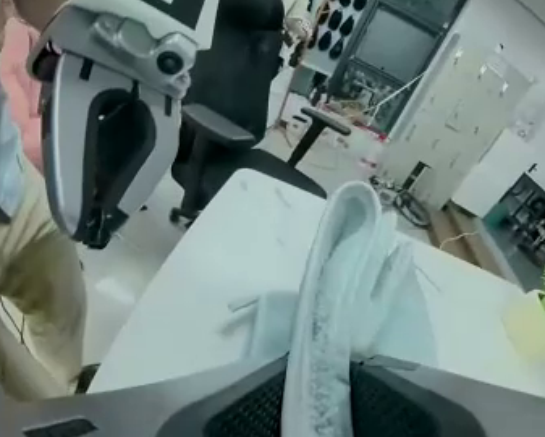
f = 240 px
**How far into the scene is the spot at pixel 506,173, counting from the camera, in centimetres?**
~187.8 centimetres.

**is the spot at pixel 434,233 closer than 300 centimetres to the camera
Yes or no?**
Yes.

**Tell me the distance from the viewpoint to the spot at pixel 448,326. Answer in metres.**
~0.254 metres.

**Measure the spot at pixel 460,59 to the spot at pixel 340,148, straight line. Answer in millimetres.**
~1517 millimetres.

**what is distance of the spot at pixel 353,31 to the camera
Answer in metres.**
~2.379 metres.

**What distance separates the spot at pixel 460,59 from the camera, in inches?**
~63.6 inches.

